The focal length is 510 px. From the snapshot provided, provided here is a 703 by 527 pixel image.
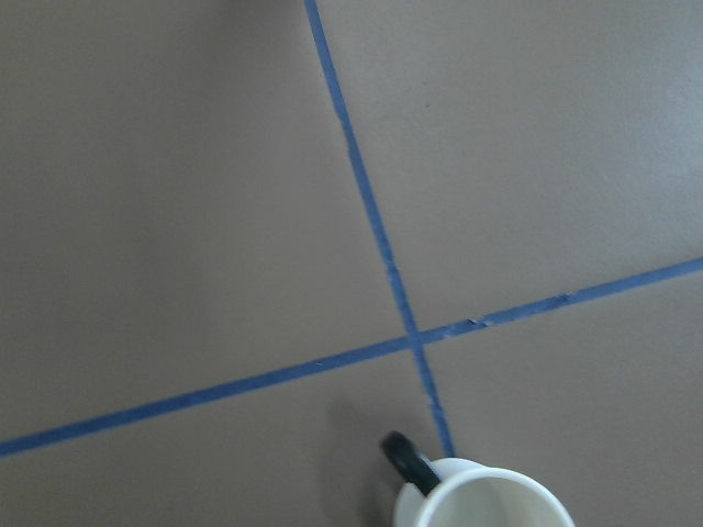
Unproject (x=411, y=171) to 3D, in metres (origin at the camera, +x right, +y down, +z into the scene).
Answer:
(0.051, -0.082, 0.441)

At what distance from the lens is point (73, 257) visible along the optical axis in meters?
0.402

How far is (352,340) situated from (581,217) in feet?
0.744

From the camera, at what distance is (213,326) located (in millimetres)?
398

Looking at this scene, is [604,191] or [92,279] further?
[604,191]

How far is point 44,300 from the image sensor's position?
39.3 cm

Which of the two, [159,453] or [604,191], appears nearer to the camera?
[159,453]

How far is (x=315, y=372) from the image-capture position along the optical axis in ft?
1.296

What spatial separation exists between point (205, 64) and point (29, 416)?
1.038 ft

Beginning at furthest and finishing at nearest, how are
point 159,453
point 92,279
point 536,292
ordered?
1. point 536,292
2. point 92,279
3. point 159,453

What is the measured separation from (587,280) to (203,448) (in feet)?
1.099

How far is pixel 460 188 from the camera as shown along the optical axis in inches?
17.37

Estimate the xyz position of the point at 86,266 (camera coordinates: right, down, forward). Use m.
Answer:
(-0.209, 0.000, 0.401)

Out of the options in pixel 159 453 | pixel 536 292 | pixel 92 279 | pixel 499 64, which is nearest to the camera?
pixel 159 453

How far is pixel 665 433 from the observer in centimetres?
40.6

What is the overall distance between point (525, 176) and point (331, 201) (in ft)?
0.566

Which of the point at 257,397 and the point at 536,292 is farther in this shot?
the point at 536,292

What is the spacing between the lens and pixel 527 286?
0.425 m

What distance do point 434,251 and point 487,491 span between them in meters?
0.188

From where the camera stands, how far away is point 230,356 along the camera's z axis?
39.3 cm

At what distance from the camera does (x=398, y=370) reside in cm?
40.1

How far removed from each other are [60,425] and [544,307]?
38.4 cm

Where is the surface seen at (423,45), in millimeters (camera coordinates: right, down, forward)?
(66, -204, 472)
